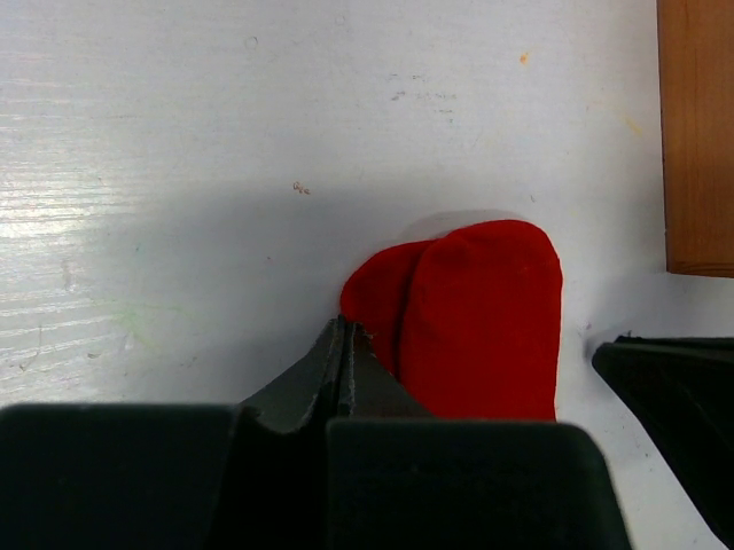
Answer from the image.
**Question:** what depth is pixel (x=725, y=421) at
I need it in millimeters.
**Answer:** 150

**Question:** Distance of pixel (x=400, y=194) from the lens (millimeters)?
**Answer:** 161

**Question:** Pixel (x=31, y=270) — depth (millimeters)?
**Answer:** 117

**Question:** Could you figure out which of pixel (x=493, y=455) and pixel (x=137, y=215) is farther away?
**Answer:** pixel (x=137, y=215)

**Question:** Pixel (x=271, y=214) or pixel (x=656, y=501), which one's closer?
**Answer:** pixel (x=271, y=214)

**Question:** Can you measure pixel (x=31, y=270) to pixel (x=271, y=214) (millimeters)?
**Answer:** 66

